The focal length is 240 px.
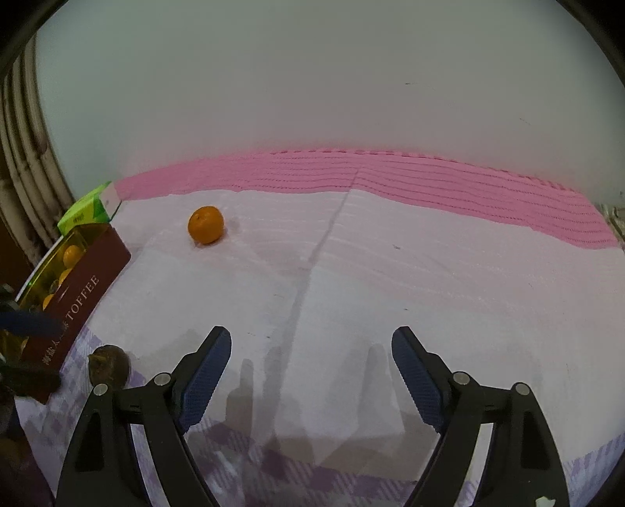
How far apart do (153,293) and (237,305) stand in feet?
0.301

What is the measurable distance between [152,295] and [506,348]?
286 mm

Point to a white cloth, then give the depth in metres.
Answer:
[430,296], 0.154 metres

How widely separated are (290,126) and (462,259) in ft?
1.117

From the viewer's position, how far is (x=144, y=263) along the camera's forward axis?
8.61 inches

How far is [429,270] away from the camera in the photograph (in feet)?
0.561

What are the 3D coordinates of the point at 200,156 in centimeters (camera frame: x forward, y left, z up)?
(44.8, 24.1, 23.6)

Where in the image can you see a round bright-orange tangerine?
(206,224)

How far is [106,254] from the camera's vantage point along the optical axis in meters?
0.195

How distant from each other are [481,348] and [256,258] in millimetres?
186

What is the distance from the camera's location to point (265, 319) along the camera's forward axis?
0.156 meters

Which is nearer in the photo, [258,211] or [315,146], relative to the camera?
[258,211]

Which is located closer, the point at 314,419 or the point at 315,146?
the point at 314,419

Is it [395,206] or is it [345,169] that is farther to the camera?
[345,169]

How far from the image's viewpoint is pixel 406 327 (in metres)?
0.104

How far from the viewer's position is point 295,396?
0.345ft

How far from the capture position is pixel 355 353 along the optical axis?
0.125 m

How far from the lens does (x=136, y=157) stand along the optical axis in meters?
0.486

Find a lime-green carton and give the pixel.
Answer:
[90,208]

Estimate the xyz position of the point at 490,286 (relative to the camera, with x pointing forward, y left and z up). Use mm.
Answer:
(151, -142, -17)
